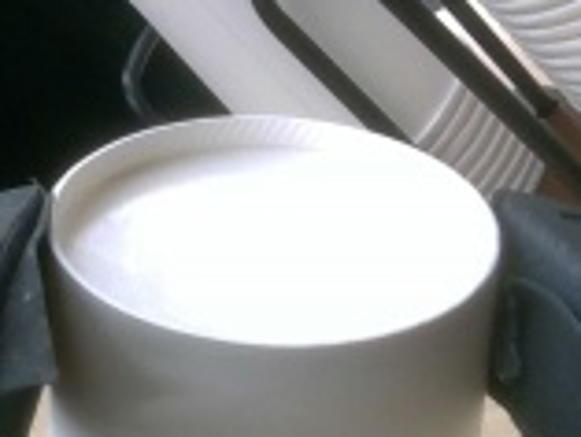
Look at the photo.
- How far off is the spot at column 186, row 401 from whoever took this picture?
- 7.9 cm
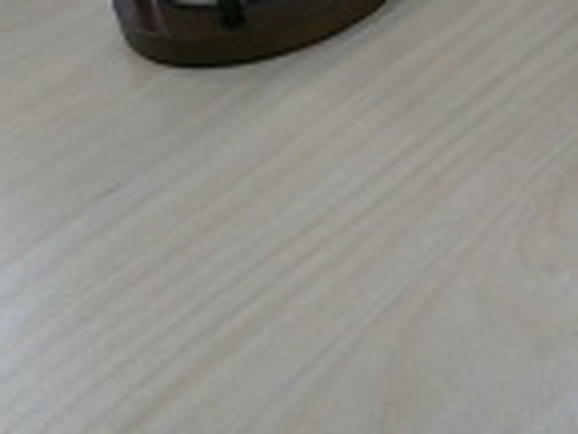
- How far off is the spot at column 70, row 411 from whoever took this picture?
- 17.9 cm
